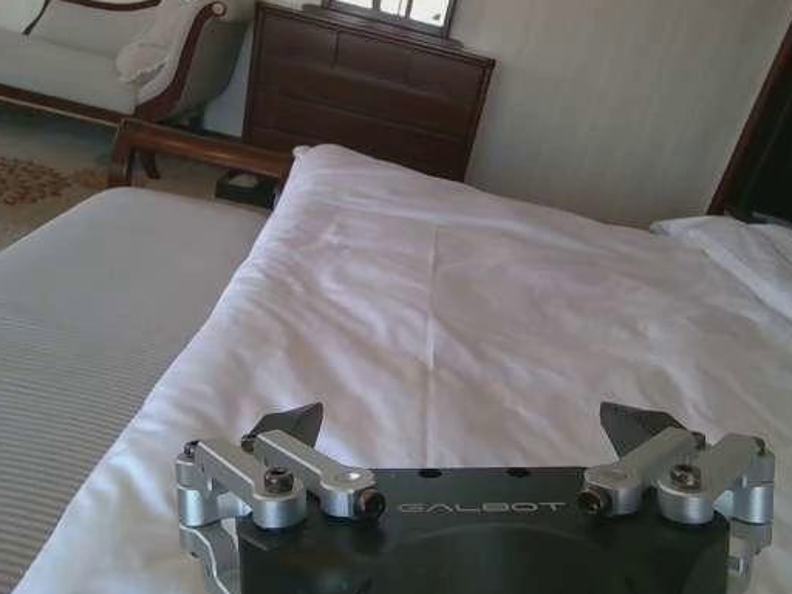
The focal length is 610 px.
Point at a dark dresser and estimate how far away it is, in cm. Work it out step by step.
Position in the image: (398, 96)
Endpoints: (251, 72), (482, 109)
Size in the image = sqrt((482 - 251)^2 + (109 - 72)^2) = 234 px
True size: about 114.0 cm
Depth = focal length * true size / size in the image = 610 * 114.0 / 234 = 297.2 cm
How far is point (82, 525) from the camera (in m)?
0.487
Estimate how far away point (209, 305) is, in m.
1.137
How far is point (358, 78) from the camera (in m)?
2.962
